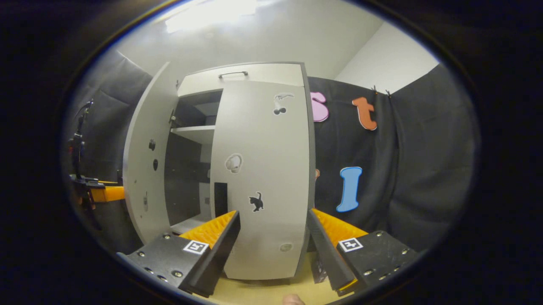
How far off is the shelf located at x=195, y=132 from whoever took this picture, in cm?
45.6
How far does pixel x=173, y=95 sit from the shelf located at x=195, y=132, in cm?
22.2
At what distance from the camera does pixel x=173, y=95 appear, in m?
0.403
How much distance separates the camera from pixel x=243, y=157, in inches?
15.6
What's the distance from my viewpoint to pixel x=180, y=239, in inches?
2.6
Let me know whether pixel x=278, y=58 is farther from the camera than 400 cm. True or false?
false
